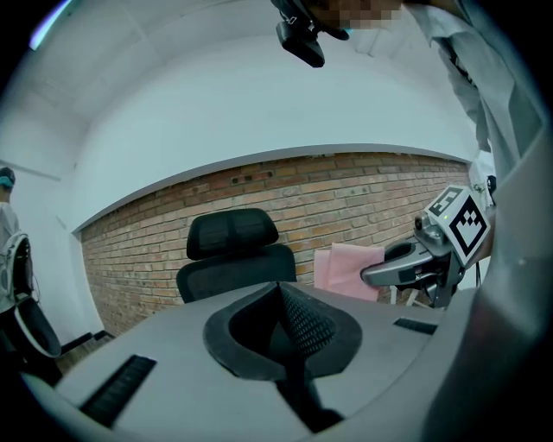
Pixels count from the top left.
the depth at the spot at pixel x=263, y=104?

58.4 cm

Please compute the straight-line distance between the chair at x=237, y=260 and the spot at pixel x=357, y=176.

83.3 cm

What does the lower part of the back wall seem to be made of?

The lower part of the back wall seems to be made of bricks.

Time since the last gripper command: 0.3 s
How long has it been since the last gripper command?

It has been 0.3 s since the last gripper command.

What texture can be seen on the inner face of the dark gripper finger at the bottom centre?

It has a grid-like texture of small raised bumps.

The chair at x=237, y=260 is how far from the camera?

58.2 cm

Seen from the camera, which is farther off, the spot at pixel x=294, y=129 or the spot at pixel x=357, y=176?

The spot at pixel x=357, y=176

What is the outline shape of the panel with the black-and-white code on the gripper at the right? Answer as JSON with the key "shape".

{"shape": "square"}

